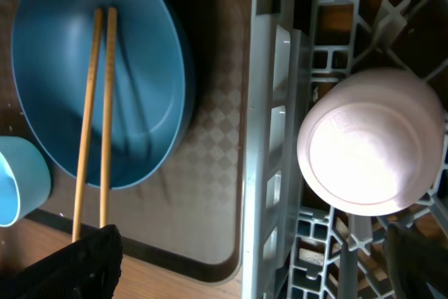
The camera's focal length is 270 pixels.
To retreat from the light blue cup located at x=17, y=183, should a gripper at the image's centre head left or right in the picture?
right
With the camera turning leftward, would whatever is at the centre of the current view leave the shot later or earlier than the light blue cup located at x=17, y=183?
earlier
